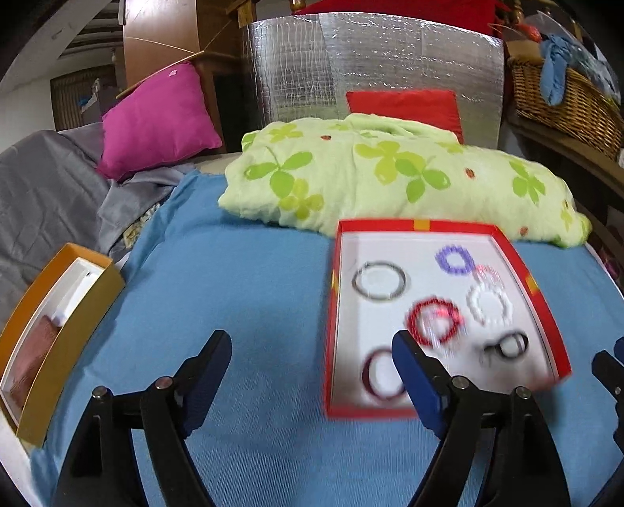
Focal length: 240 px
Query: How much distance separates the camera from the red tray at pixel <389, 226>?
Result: 348 millimeters
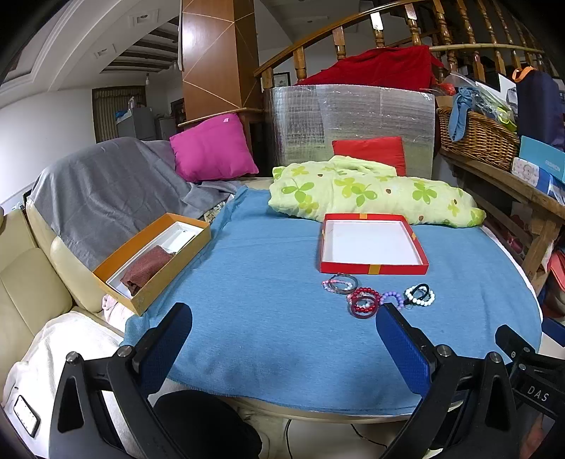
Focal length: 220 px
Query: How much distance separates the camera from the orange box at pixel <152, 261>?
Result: 512 millimeters
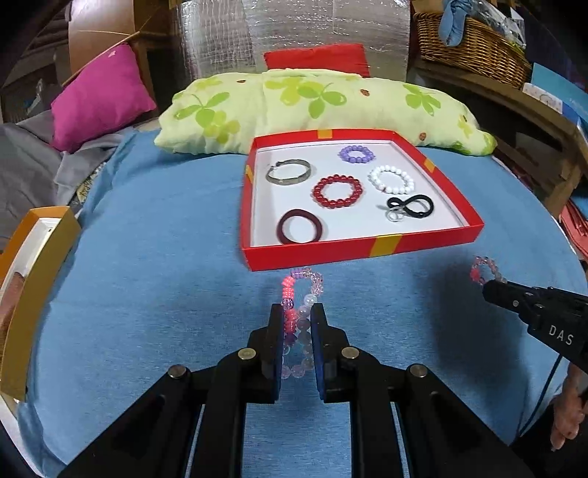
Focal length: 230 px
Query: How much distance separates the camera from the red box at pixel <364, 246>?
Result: 191 millimeters
